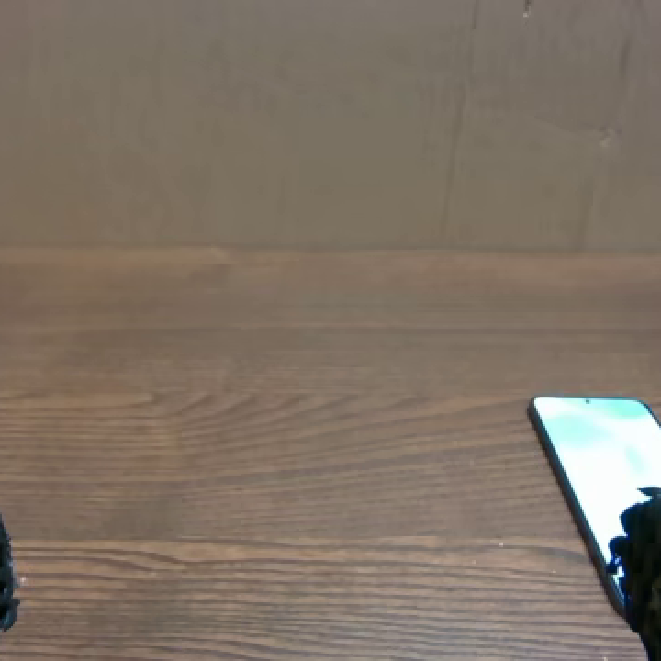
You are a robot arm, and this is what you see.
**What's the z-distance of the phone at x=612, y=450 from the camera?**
About 0.348 metres.

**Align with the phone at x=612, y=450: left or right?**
Right.

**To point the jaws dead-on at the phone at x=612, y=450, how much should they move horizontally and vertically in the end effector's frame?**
Right 0.183 metres, down 0.144 metres.

